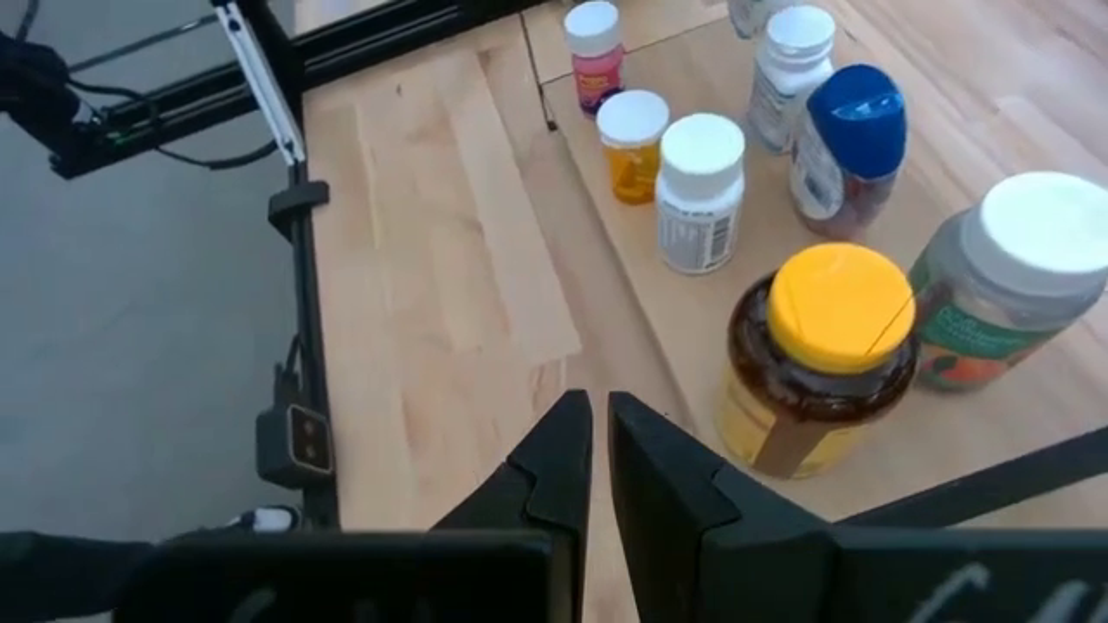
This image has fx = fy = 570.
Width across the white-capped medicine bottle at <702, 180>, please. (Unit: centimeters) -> Maybe 4.5 cm.
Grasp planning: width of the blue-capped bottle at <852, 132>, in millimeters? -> 60 mm or so.
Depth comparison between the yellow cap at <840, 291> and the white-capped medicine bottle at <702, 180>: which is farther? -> The white-capped medicine bottle, I'd say.
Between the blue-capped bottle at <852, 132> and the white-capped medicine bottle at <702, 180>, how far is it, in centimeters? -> I'd say 8.3 cm.
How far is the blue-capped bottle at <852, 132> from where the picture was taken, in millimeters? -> I'd say 291 mm.
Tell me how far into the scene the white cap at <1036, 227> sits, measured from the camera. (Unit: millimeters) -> Estimated at 216 mm.
